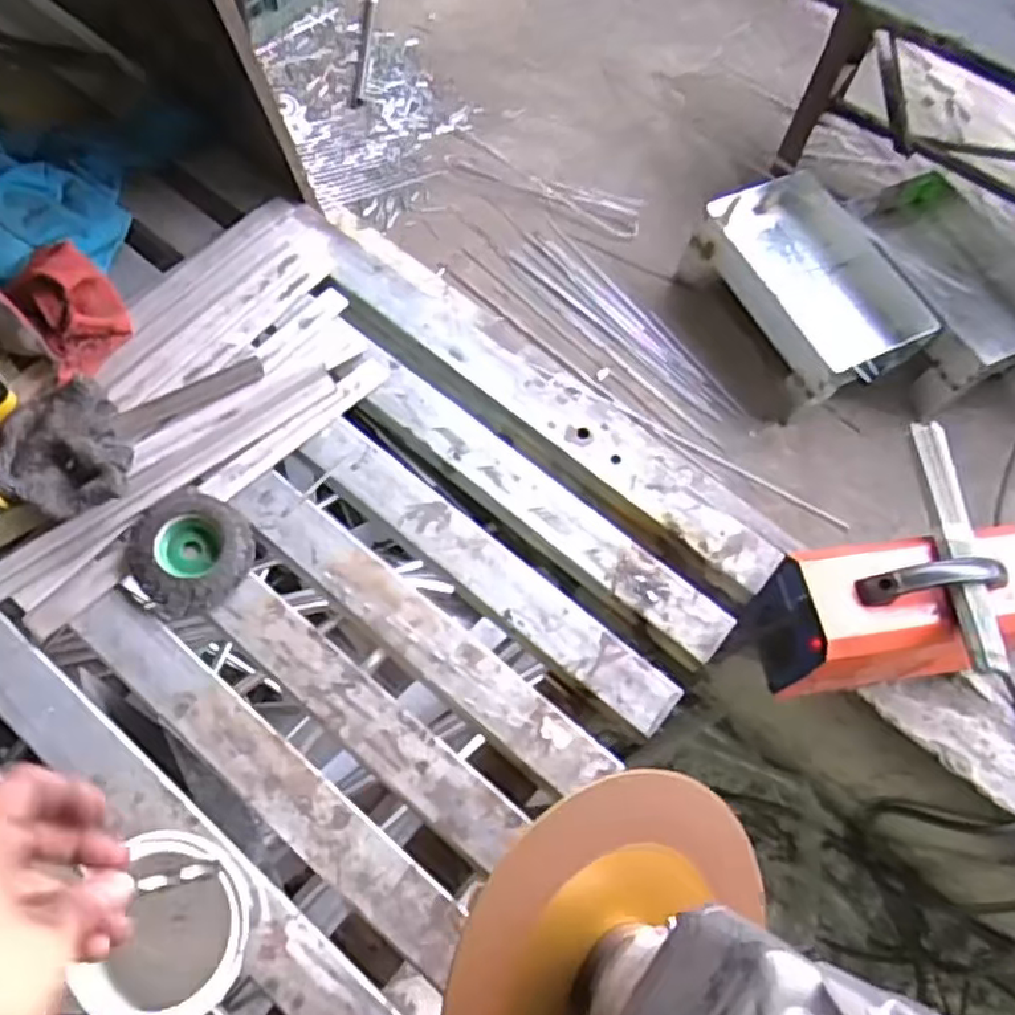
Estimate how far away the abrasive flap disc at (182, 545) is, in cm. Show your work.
Edge pixels: (144, 594), (232, 507)
Physical size ≈ 9.8 cm
Size in pixels = √((232 − 144)² + (594 − 507)²) = 124 px
Focal length ≈ 870 px
Distance = focal length × physical size / size in pixels = 870 × 9.8 / 124 = 68.8 cm
